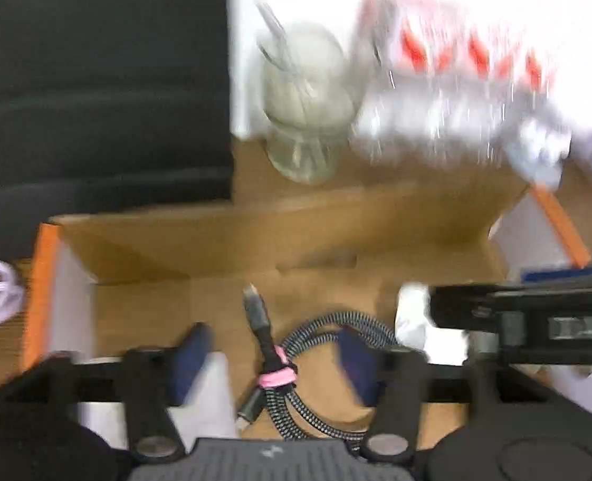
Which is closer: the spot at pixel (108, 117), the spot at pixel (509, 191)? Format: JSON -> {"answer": "spot at pixel (108, 117)"}
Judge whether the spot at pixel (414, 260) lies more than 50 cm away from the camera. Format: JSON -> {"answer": false}
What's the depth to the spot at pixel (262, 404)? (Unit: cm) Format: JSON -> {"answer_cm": 21.8}
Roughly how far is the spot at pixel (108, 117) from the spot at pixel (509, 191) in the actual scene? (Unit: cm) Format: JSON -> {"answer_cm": 27.5}
